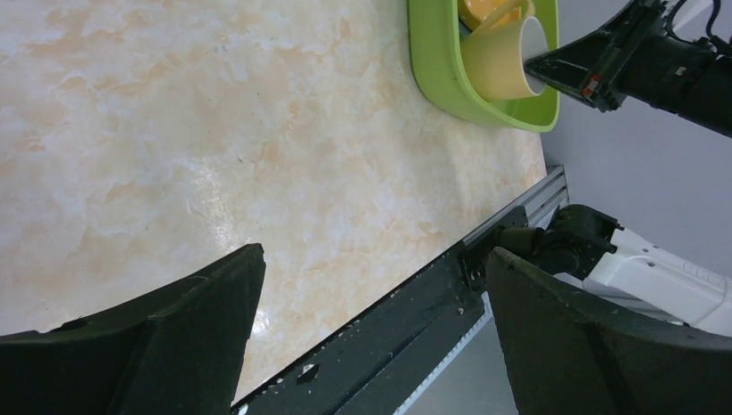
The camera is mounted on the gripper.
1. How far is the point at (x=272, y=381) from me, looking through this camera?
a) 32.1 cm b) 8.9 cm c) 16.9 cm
a) 32.1 cm
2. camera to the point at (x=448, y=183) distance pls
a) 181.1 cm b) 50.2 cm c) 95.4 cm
b) 50.2 cm
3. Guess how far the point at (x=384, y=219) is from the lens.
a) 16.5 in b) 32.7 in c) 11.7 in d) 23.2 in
a) 16.5 in
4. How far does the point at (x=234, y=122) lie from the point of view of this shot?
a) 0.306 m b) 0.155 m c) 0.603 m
a) 0.306 m
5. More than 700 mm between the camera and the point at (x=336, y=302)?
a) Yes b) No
b) No
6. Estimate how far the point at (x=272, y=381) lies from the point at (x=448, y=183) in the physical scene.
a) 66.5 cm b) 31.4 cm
b) 31.4 cm
